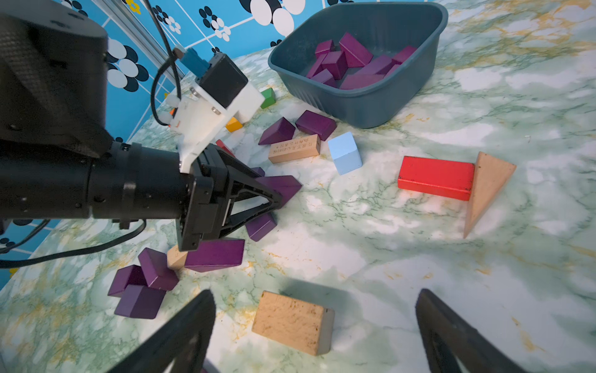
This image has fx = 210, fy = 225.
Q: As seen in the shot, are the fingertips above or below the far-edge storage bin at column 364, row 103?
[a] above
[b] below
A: [b]
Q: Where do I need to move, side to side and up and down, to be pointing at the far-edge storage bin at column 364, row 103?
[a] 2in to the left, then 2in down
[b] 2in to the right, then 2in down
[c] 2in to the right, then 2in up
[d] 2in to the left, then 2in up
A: [c]
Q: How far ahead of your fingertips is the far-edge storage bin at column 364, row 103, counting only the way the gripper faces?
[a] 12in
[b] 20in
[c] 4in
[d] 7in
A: [d]
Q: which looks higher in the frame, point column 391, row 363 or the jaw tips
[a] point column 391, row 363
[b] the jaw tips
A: [b]
